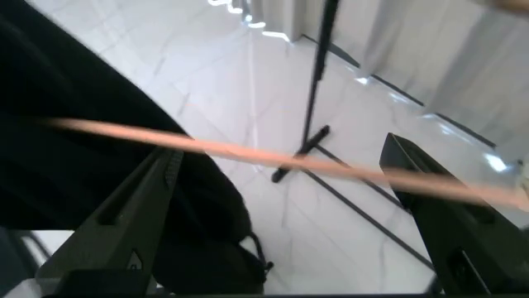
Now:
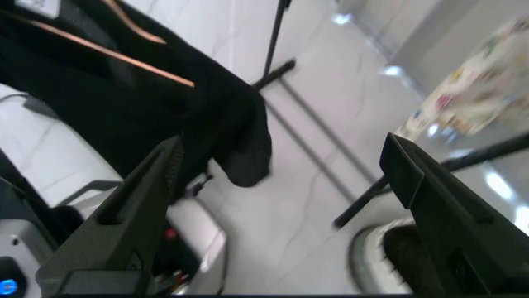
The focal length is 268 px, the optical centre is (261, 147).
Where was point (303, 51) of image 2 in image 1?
[334, 116]
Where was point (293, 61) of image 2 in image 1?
[327, 126]
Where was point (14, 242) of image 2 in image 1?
out of view
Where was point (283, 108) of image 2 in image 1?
[330, 174]
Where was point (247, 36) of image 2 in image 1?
[277, 112]
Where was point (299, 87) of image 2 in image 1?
[336, 151]
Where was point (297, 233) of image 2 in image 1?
out of view
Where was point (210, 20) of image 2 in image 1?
[239, 103]
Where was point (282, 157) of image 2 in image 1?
[340, 228]
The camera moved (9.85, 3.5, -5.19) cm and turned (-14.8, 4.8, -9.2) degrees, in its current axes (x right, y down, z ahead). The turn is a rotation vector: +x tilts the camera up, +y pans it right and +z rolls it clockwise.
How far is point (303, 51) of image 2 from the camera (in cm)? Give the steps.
In image 1: (334, 116)
Lens distortion: small
Corrected for the turn = (334, 116) rotated by (14.8, -4.8, 9.2) degrees = (324, 55)
Parallax in x = 324 - 303 = 21 px
Pixels from centre = 324 - 261 = 63 px
Depth = (focal length · move right - pixels from centre · move ahead) / parallax = (268 · 9.85 - 63 · (-5.19)) / 21 = (2639.8 - (-326.97)) / 21 = 2966.77 / 21 = 141.3 cm
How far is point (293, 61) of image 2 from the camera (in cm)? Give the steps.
In image 1: (327, 126)
Lens distortion: small
Corrected for the turn = (327, 126) rotated by (14.8, -4.8, 9.2) degrees = (315, 64)
Parallax in x = 315 - 293 = 22 px
Pixels from centre = 315 - 261 = 54 px
Depth = (focal length · move right - pixels from centre · move ahead) / parallax = (268 · 9.85 - 54 · (-5.19)) / 22 = (2639.8 - (-280.26)) / 22 = 2920.06 / 22 = 132.7 cm
